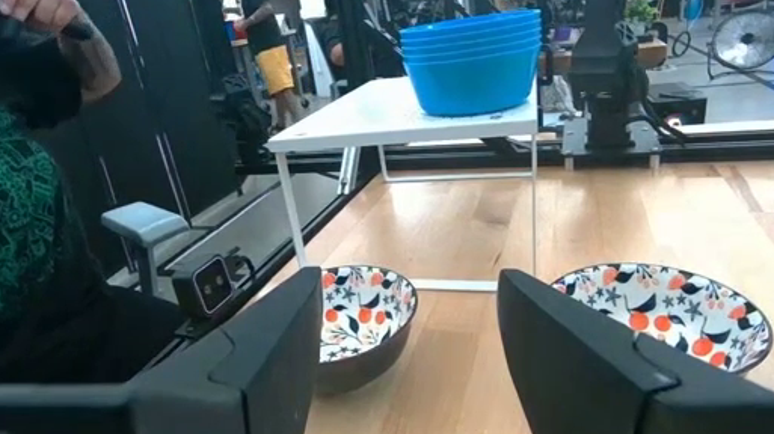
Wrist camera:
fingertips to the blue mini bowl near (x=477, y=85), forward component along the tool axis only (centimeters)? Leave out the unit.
33
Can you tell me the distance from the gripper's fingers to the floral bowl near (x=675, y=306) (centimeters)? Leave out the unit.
30
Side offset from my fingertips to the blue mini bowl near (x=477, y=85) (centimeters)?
8 to the right
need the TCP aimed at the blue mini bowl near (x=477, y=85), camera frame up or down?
up
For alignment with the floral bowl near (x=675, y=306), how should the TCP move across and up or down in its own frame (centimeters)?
20 to the right, 11 down
